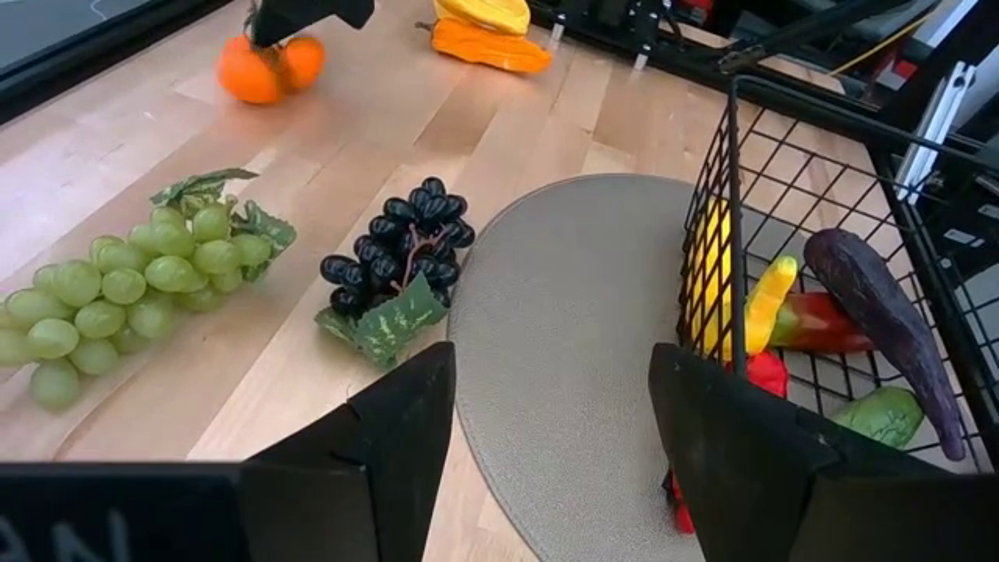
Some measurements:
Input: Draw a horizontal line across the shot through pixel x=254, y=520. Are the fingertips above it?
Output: Yes.
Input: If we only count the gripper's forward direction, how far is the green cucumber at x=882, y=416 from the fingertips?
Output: About 15.7 cm along the axis.
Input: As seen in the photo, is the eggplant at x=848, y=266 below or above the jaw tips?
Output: The eggplant at x=848, y=266 appears above the jaw tips in the photo.
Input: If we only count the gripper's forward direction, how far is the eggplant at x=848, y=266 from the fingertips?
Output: About 20.4 cm along the axis.
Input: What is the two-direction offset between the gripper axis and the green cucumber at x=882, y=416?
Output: Shift 21.4 cm right and 11.8 cm down.
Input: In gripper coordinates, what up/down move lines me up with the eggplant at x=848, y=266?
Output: Shift 3.9 cm down.
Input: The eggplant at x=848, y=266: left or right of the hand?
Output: Looks like right.
